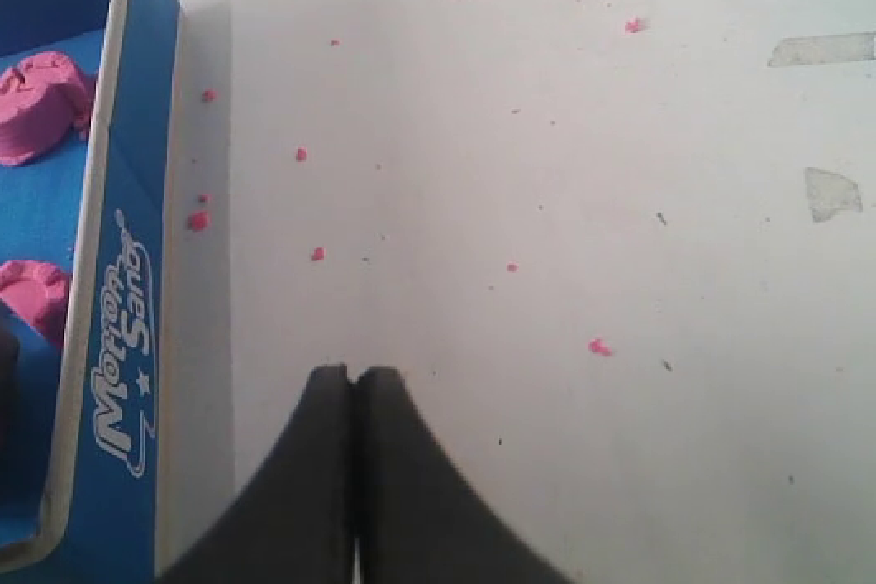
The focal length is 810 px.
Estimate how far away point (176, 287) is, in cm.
42.7
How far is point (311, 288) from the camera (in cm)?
40.6
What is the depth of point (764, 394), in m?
0.32
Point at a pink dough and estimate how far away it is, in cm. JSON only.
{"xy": [28, 287], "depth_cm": 42.2}
